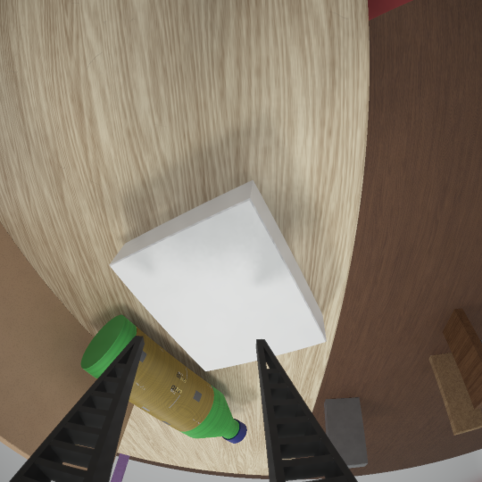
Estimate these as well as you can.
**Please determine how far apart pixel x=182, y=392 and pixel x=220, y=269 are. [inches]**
6 inches

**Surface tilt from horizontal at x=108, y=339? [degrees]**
90°

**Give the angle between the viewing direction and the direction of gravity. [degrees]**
32°

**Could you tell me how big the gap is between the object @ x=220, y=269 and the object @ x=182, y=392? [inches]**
1 inch

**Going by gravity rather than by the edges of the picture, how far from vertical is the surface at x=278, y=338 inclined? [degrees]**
90°

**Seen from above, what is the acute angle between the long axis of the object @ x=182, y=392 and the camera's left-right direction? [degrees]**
53°

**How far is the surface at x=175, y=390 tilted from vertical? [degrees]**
25°

